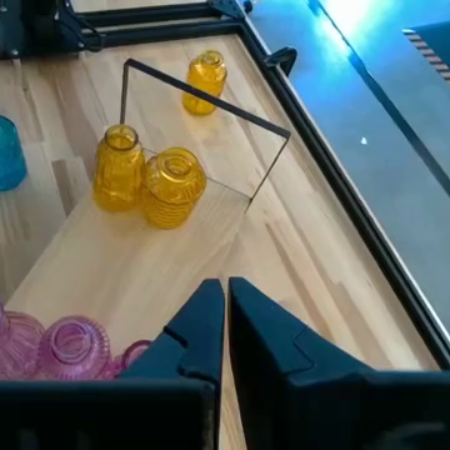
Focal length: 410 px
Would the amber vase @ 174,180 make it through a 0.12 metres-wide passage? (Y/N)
Y
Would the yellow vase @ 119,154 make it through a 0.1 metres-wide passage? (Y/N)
Y
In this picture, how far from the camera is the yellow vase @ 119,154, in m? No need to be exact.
~0.43 metres
